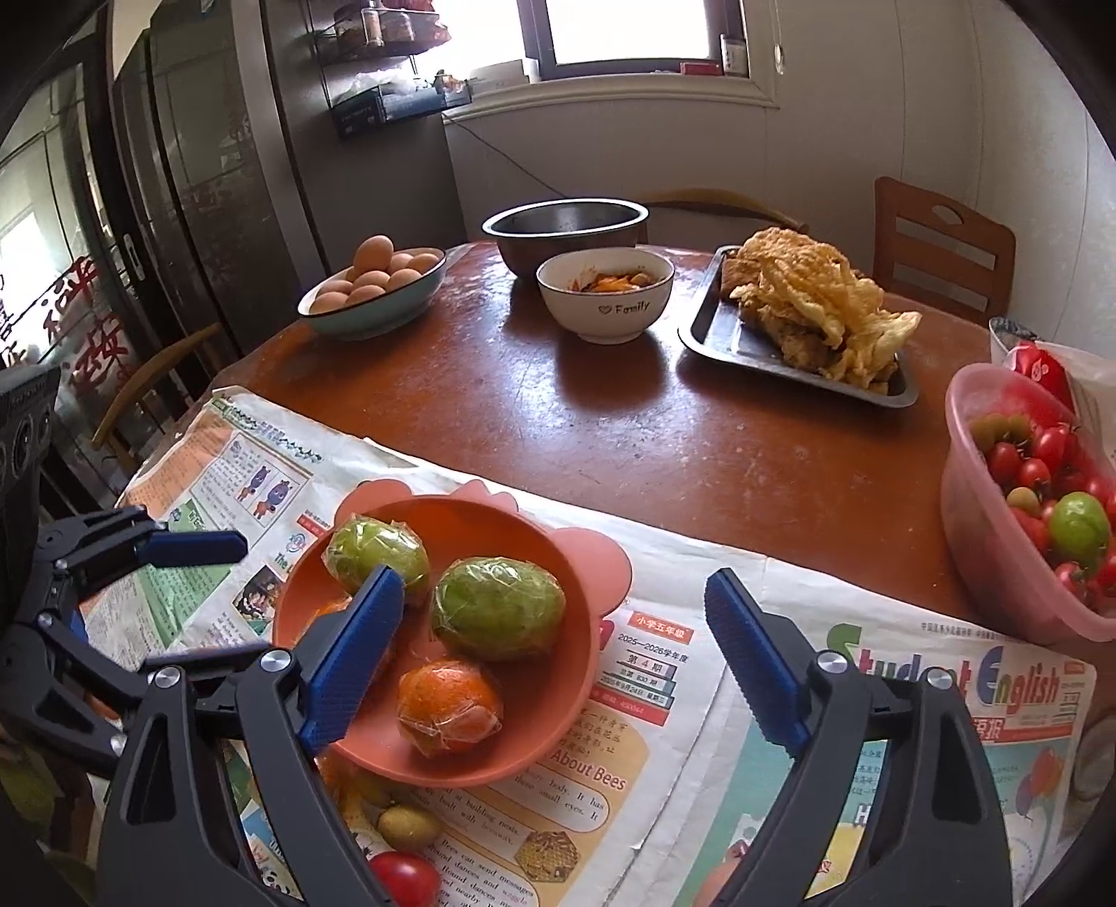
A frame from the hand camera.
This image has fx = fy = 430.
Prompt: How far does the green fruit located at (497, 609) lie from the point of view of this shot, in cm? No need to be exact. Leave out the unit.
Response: 15

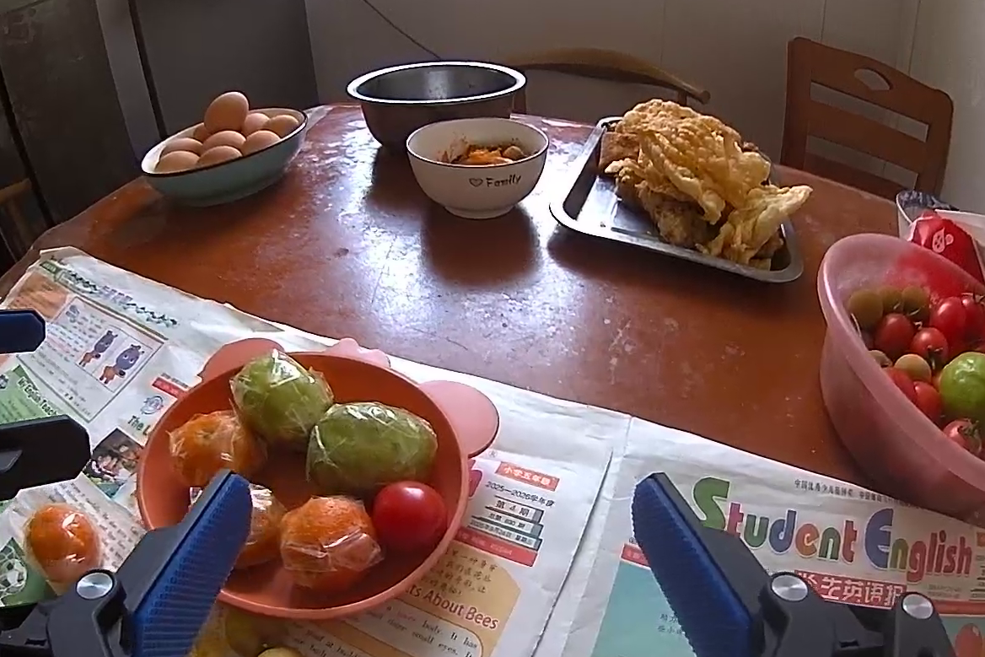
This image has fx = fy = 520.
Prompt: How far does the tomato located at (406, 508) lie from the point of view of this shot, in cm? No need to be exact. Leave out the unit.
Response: 19

